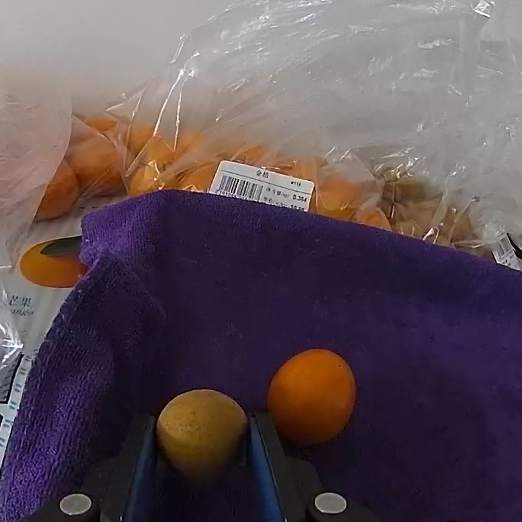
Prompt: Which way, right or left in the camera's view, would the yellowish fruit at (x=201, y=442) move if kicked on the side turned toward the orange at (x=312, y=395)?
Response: left

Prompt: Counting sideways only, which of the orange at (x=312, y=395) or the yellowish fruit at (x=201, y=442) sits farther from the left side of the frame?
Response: the orange

